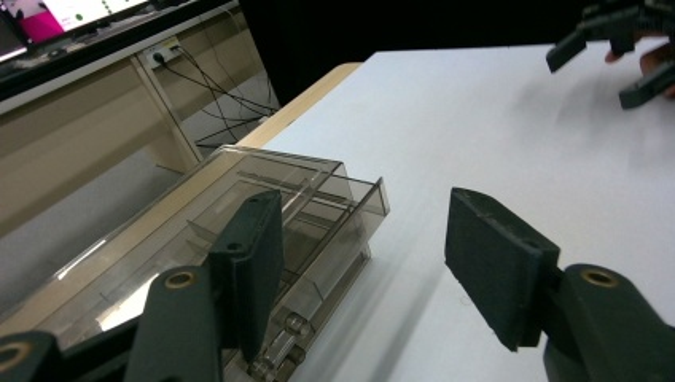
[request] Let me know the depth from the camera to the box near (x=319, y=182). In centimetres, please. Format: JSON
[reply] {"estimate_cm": 22.9}
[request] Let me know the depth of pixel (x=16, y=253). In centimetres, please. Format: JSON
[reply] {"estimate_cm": 136.6}
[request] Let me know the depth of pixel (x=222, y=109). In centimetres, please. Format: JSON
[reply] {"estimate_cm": 175.4}
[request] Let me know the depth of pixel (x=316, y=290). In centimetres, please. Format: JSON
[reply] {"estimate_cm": 19.6}
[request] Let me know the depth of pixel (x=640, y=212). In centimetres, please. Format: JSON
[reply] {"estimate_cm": 26.7}
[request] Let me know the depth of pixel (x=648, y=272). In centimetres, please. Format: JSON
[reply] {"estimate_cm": 23.1}
